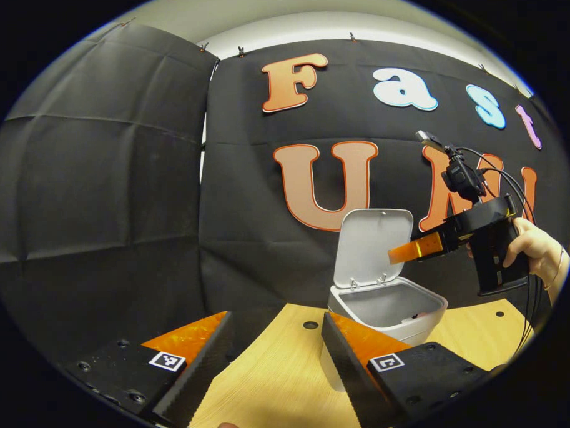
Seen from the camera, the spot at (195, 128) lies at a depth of 698 mm.
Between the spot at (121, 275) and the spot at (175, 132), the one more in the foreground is the spot at (121, 275).
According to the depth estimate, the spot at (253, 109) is 745 mm from the camera.
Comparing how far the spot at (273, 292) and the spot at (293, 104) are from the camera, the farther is the spot at (273, 292).
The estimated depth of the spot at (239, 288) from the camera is 811 mm.
